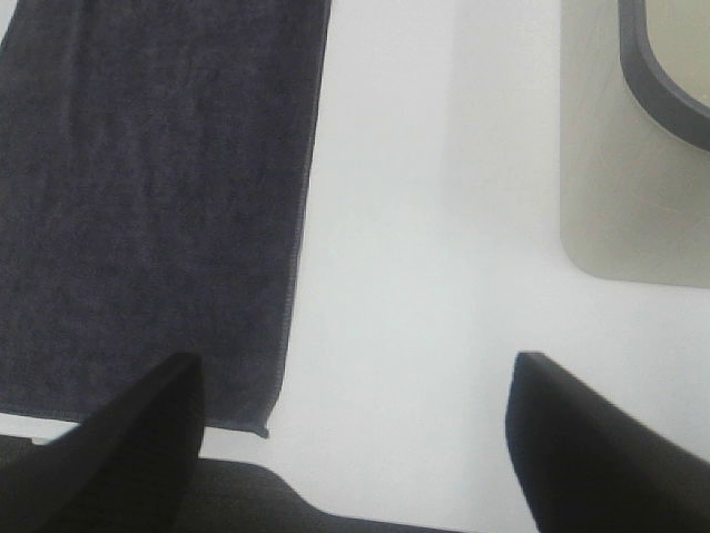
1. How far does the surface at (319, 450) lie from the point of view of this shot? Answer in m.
approximately 0.378 m
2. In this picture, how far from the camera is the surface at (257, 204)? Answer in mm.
approximately 437 mm
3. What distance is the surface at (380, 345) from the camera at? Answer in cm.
approximately 39.5 cm
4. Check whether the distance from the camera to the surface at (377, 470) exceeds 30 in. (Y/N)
N
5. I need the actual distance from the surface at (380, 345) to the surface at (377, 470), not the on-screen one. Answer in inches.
approximately 3.2 in
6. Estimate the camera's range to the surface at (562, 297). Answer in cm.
approximately 39.1 cm
